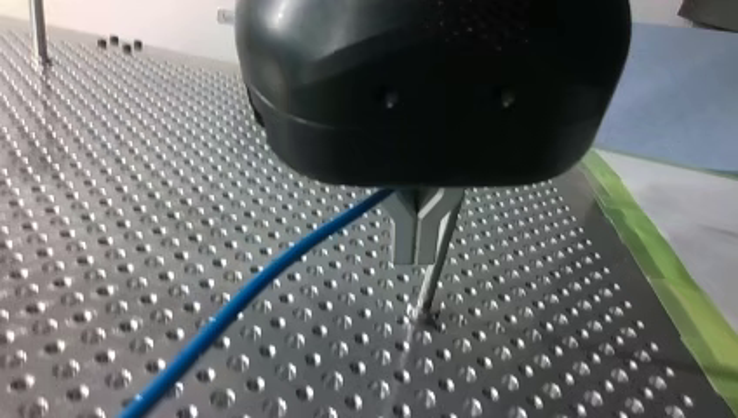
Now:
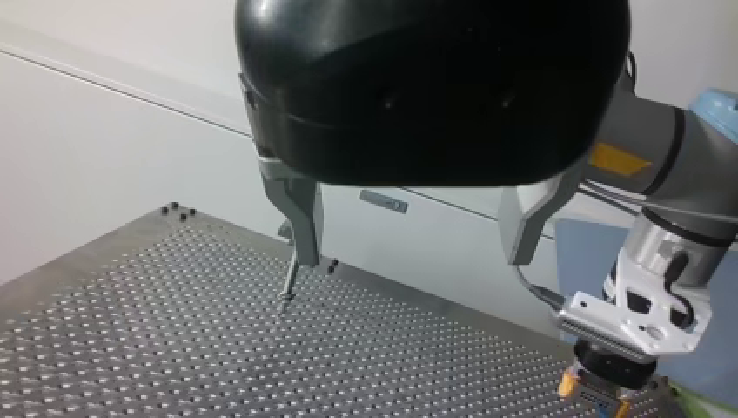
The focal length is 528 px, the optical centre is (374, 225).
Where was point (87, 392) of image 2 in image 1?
out of view
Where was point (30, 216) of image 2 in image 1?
out of view
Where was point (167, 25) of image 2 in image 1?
out of view
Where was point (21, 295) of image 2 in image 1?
out of view
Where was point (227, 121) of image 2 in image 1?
out of view
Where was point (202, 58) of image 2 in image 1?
out of view
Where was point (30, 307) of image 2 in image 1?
out of view
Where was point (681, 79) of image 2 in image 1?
out of view
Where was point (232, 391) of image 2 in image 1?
out of view
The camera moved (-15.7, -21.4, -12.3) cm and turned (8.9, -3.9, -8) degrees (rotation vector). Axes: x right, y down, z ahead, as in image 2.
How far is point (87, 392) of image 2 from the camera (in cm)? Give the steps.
In image 1: out of view, so can't triangulate
Estimated depth ≈ 45.2 cm
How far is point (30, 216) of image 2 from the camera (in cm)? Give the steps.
In image 1: out of view, so can't triangulate
Estimated depth ≈ 149.6 cm
